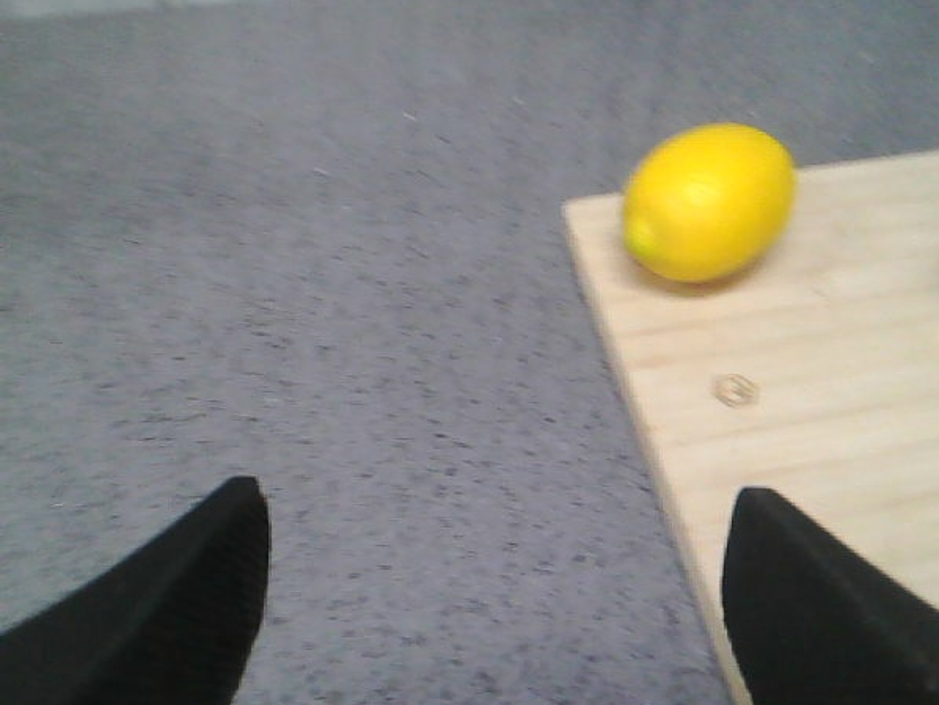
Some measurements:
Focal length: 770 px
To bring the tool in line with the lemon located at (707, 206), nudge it right.
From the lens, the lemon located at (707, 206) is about 0.316 m away.
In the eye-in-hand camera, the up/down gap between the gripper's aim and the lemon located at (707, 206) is 0.003 m up.
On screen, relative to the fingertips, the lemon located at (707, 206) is higher.
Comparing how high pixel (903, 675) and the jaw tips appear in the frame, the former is lower.
